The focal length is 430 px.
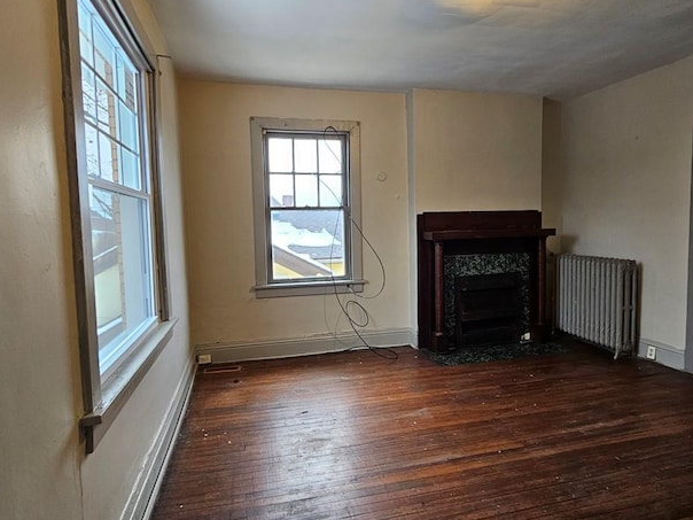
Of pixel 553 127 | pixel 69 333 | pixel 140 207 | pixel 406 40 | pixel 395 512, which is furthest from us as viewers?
pixel 553 127

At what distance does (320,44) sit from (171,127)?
121 cm

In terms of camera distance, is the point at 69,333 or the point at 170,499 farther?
the point at 170,499

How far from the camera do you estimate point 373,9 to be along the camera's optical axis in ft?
8.11

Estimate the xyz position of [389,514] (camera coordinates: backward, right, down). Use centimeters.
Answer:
(-183, 18, 108)

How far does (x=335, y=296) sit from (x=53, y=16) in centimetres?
322

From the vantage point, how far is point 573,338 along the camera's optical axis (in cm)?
448

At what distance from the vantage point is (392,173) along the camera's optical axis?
4.21 m

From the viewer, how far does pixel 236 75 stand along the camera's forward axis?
11.9 feet

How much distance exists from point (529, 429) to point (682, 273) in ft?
6.67

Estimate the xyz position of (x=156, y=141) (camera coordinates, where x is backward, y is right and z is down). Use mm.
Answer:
(-2503, -1093, -681)

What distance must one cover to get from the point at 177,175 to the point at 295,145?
3.82 ft

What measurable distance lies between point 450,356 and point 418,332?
0.39 meters

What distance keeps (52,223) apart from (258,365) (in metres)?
2.91

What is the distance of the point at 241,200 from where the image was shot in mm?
3896

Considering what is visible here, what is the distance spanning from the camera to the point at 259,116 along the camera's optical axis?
3.88 meters

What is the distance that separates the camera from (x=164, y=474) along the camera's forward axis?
7.02 feet

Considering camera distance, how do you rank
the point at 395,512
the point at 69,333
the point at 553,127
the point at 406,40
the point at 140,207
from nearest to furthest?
the point at 69,333
the point at 395,512
the point at 140,207
the point at 406,40
the point at 553,127

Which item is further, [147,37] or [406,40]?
[406,40]

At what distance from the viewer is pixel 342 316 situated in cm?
421

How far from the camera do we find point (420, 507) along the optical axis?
6.13 ft

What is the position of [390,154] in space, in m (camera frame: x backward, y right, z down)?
(-4.19, 0.43, -1.03)

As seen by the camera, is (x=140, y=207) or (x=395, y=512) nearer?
(x=395, y=512)
